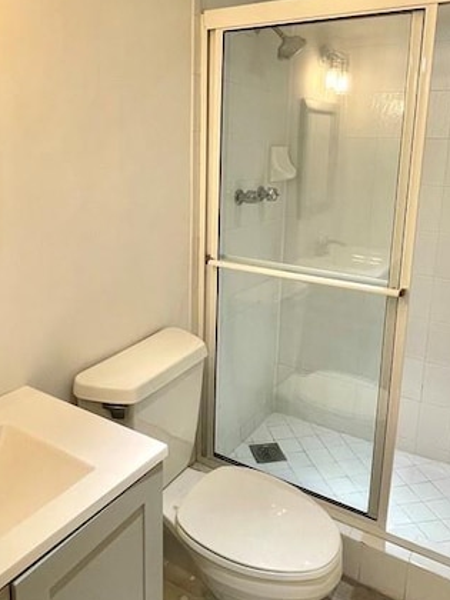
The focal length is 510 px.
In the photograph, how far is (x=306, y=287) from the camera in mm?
2229

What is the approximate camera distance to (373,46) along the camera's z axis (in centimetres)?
174

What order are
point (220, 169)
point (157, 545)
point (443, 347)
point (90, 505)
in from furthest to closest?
point (443, 347), point (220, 169), point (157, 545), point (90, 505)

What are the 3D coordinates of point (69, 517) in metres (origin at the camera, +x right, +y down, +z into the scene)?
(-0.28, 0.39, 0.97)

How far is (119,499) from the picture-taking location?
1.09m

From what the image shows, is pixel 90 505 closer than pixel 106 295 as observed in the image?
Yes

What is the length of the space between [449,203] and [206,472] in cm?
155

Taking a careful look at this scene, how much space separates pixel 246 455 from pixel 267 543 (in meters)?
0.83

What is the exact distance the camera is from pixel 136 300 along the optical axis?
1779mm

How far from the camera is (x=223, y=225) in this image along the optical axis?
2089 millimetres

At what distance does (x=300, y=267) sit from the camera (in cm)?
210

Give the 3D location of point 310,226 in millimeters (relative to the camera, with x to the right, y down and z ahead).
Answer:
(368, -331, 2198)

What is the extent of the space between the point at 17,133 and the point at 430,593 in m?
1.94

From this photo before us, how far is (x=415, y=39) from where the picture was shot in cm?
156

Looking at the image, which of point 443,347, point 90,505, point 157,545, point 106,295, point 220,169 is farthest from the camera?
point 443,347

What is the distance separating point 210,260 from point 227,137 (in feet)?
1.64

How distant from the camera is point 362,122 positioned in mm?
1994

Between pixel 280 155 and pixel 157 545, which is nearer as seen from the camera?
pixel 157 545

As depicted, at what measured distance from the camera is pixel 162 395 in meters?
1.68

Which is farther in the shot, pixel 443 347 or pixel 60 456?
pixel 443 347

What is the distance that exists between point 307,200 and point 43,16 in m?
1.33

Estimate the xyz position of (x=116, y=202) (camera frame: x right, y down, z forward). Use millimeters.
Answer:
(-350, -323, 1608)

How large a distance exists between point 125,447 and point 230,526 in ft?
1.98
